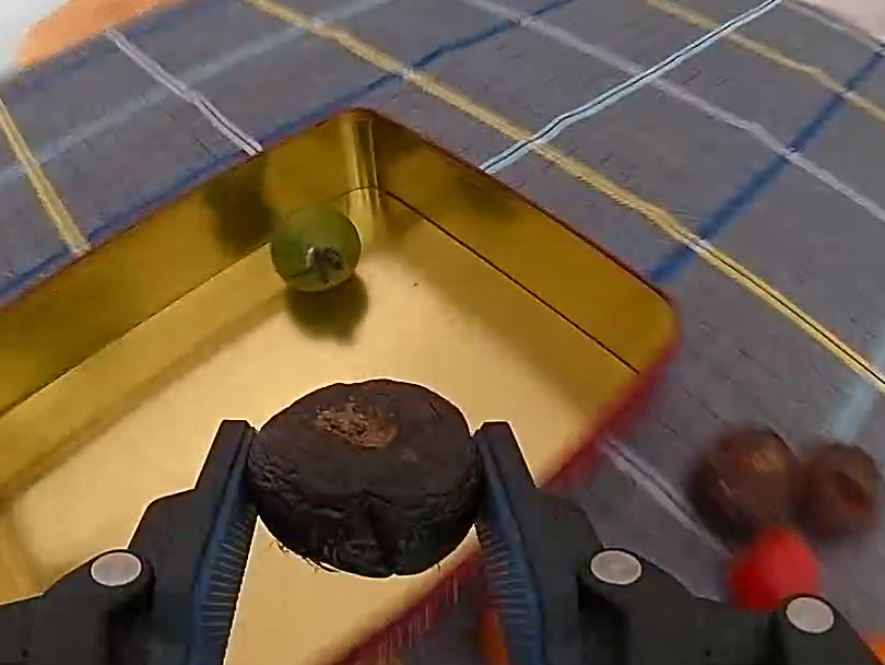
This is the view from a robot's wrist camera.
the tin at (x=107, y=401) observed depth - 0.257 metres.
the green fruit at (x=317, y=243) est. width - 0.036 metres.
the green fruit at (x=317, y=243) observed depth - 0.261 metres.
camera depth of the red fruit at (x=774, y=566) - 0.162 metres.
